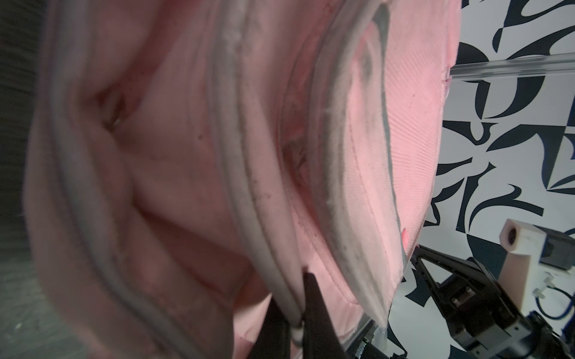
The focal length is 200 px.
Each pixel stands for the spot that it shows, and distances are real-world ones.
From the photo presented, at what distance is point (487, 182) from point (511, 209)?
86 mm

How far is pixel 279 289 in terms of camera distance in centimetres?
7.2

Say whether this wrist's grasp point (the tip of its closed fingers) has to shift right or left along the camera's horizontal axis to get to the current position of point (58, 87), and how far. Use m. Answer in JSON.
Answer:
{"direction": "left", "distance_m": 0.061}

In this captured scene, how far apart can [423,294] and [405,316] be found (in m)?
0.102

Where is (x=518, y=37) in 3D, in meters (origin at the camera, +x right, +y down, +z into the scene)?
(0.565, -0.318, 0.503)

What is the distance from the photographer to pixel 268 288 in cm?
7.4

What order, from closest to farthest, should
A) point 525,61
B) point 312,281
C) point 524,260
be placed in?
1. point 312,281
2. point 524,260
3. point 525,61

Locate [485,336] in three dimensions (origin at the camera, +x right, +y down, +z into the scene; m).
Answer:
(0.203, 0.163, 0.213)

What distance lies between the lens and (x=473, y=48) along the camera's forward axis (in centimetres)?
57.1

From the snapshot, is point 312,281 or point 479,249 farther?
point 479,249

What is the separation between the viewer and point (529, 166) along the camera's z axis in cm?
55.3

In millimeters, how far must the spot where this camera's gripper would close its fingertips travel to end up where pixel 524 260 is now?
276

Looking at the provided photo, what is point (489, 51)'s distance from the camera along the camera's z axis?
0.570 meters

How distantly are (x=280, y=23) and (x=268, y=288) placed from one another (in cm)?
8.0

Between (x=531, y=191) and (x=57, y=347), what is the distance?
0.880 m

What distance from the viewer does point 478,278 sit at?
0.229 m

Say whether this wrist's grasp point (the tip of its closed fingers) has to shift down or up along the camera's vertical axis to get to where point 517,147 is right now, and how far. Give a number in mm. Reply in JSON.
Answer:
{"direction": "up", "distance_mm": 116}

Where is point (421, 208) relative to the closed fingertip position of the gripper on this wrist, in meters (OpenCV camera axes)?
(0.148, -0.012, 0.138)

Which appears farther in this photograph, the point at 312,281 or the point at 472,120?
the point at 472,120

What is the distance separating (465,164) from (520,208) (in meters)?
0.167

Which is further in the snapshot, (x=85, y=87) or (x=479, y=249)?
(x=479, y=249)

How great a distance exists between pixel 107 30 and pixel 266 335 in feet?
0.298

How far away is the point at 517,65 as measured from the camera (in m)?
0.572

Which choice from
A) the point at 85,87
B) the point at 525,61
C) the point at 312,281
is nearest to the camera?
the point at 85,87

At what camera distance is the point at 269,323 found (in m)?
0.064

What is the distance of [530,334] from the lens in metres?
0.208

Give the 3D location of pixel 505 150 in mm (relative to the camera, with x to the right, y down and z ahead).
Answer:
(618, -60, 587)
